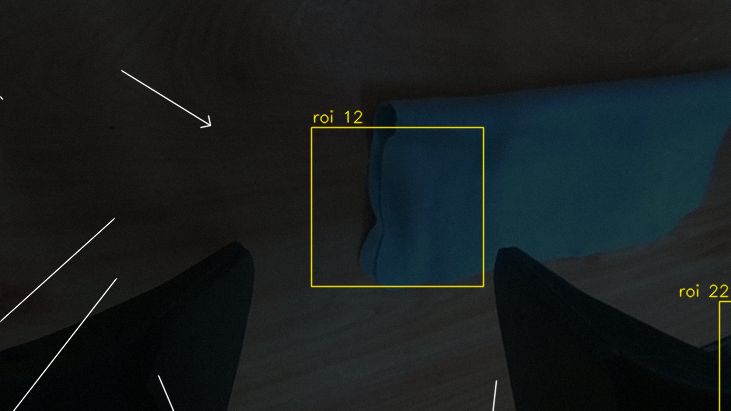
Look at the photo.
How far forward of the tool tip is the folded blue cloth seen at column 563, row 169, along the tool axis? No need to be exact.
4 cm
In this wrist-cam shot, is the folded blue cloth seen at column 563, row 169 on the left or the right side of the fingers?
right
